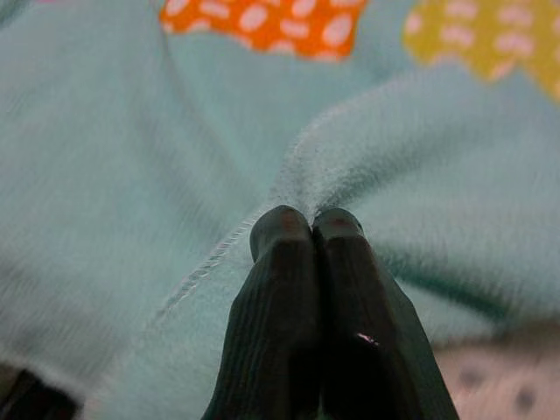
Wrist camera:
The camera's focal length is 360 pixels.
sensor-to-point (122,371) distance (centimetres): 9.8
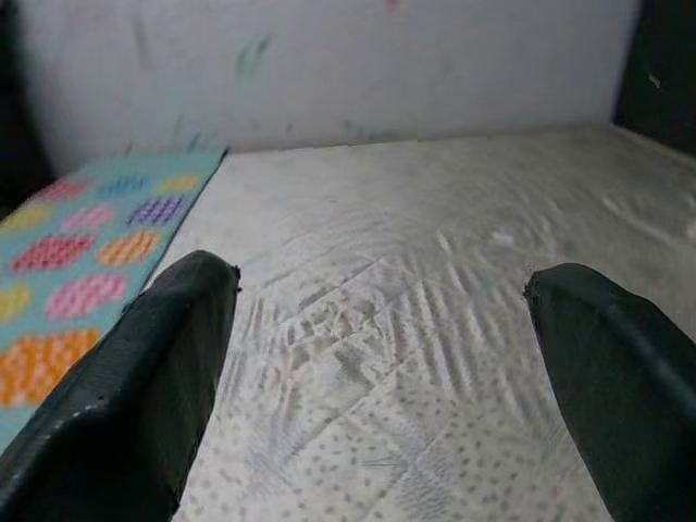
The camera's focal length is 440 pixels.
sensor-to-point (386,489) distance (centimetres): 42.7
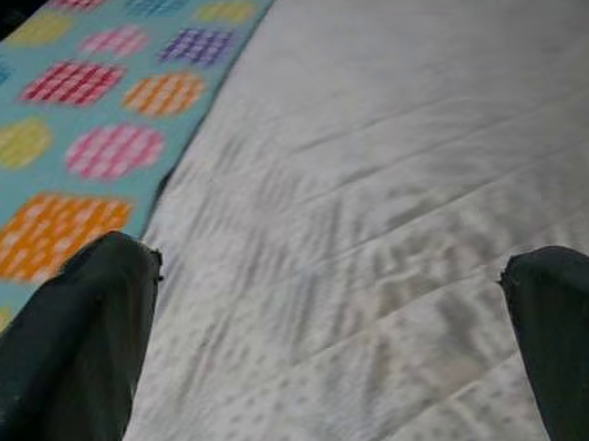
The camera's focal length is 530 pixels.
sensor-to-point (281,137) distance (centimetres): 73.7
